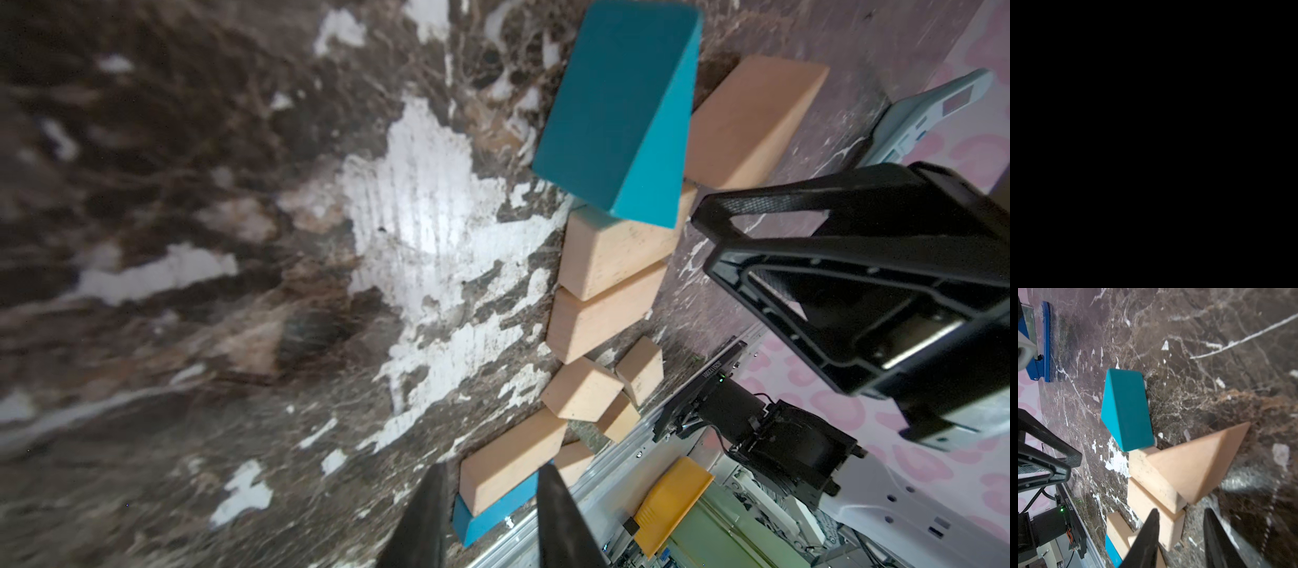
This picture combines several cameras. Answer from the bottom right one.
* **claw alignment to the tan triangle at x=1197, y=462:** Right: 0.3 inches, up: 1.7 inches.
